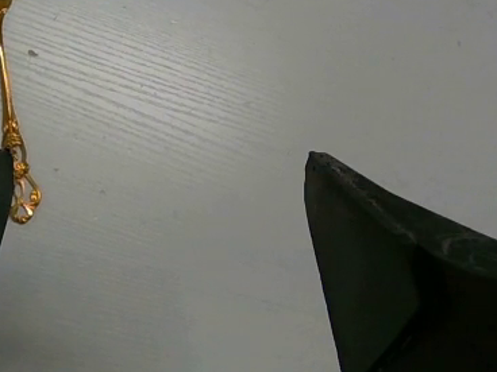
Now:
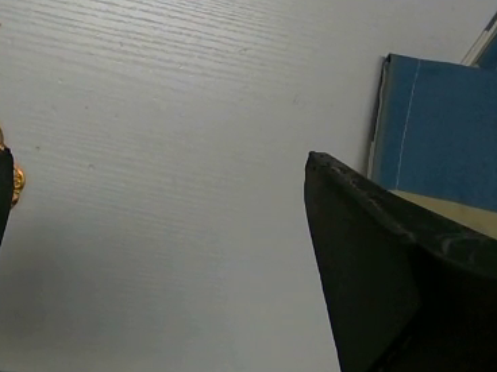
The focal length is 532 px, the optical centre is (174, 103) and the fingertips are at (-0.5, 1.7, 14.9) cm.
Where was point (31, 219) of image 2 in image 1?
[42, 235]
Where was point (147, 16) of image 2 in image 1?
[167, 63]
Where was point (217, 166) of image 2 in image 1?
[215, 205]
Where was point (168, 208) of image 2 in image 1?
[166, 239]
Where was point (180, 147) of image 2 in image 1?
[183, 183]
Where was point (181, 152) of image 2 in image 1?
[184, 188]
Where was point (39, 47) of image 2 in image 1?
[69, 79]
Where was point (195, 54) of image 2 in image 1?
[204, 101]
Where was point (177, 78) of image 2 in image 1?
[187, 121]
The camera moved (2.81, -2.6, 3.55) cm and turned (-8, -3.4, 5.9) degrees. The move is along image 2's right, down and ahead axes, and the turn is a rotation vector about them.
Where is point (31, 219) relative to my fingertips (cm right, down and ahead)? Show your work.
Match in image 1: (42, 235)
Lens distortion: small
Corrected for the turn = (42, 235) rotated by (8, 3.4, -5.9) degrees = (88, 168)
Parallax in x = 88 - 31 = 57 px
Pixels from centre = 88 - 174 = -86 px
Depth = (focal length * move right - pixels from centre * move ahead) / parallax = (532 * 2.81 - (-86) * 3.55) / 57 = (1494.92 - (-305.3)) / 57 = 1800.22 / 57 = 31.6 cm
Right of the camera = (x - centre x) * depth / focal length = (31 - 174) * 31.6 / 532 = -8.5 cm
Down from the camera = (y - centre y) * depth / focal length = (219 - 103) * 31.6 / 532 = 6.9 cm
Offset = (right, down, depth) - fingertips = (-8.5, 6.9, 31.6) - (-0.5, 1.7, 14.9) = (-8.0, 5.2, 16.7) cm
If I closed now, would that point be between the fingertips? no
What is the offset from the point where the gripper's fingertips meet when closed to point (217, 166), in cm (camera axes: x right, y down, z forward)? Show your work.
Match in image 1: (215, 205)
Lens distortion: small
Corrected for the turn = (215, 205) rotated by (8, 3.4, -5.9) degrees = (252, 124)
Parallax in y = 124 - 166 = -42 px
Pixels from centre = 124 - 103 = 21 px
Depth = (focal length * move down - pixels from centre * move ahead) / parallax = (532 * (-2.6) - 21 * 3.55) / (-42) = (-1383.2 - 74.55) / (-42) = -1457.75 / (-42) = 34.7 cm
Right of the camera = (x - centre x) * depth / focal length = (217 - 174) * 34.7 / 532 = 2.8 cm
Down from the camera = (y - centre y) * depth / focal length = (166 - 103) * 34.7 / 532 = 4.1 cm
Offset = (right, down, depth) - fingertips = (2.8, 4.1, 34.7) - (-0.5, 1.7, 14.9) = (3.3, 2.4, 19.8) cm
If I closed now, would that point be between the fingertips? no
